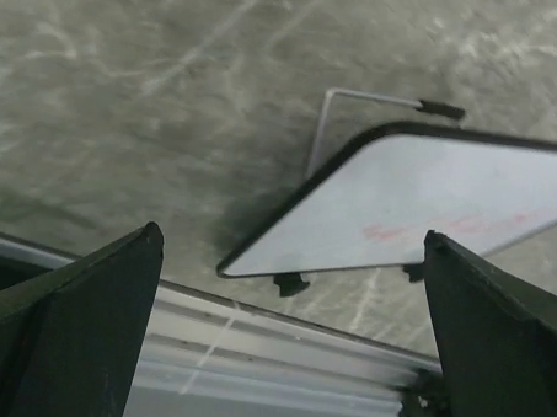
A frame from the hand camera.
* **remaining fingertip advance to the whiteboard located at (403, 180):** 3.4 in.
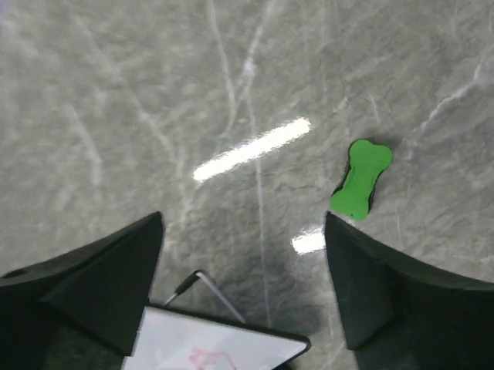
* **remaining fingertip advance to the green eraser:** 4.3 in.
